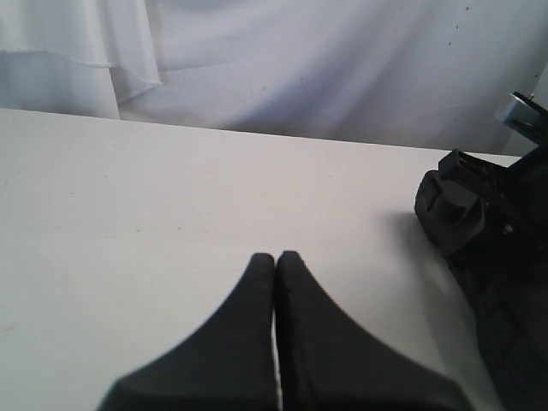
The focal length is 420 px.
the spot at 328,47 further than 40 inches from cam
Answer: No
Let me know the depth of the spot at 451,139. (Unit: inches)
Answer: The spot at 451,139 sits about 35.8 inches away.
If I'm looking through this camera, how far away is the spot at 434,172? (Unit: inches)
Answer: Roughly 19.2 inches.
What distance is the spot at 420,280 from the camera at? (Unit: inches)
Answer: About 16.1 inches from the camera.
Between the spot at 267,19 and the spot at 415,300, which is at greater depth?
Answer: My answer is the spot at 267,19.
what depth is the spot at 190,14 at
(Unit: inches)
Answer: I'd say 31.0 inches.
